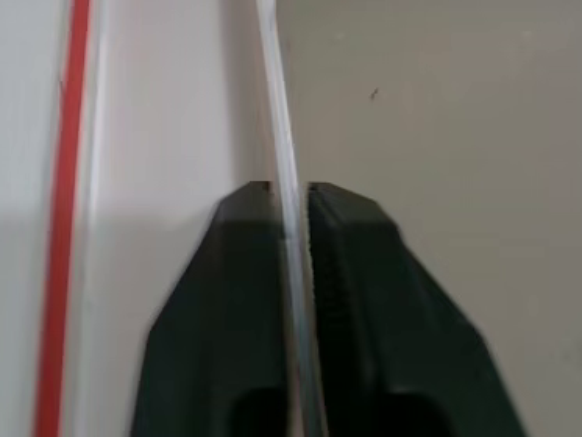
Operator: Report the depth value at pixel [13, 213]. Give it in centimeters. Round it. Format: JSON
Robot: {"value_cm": 11}
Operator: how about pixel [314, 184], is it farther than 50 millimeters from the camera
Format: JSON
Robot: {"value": true}
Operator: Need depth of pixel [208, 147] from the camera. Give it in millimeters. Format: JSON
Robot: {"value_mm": 114}
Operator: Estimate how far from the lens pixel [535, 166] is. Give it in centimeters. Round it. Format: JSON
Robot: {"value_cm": 11}
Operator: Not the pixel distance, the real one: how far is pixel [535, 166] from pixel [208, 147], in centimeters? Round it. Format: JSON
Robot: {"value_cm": 6}
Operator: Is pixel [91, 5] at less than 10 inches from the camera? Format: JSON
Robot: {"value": true}
